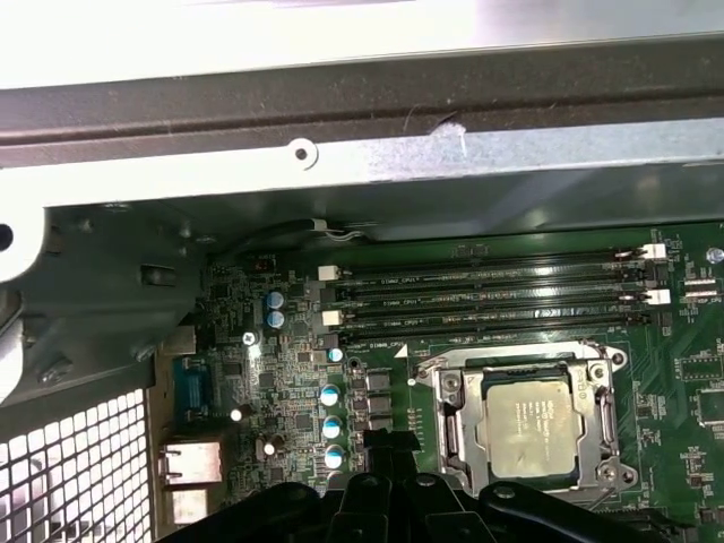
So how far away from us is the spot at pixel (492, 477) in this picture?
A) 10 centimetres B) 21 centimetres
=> B) 21 centimetres
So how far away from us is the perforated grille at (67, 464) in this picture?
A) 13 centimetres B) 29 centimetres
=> A) 13 centimetres
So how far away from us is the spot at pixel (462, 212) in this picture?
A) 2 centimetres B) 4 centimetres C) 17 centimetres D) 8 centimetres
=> C) 17 centimetres
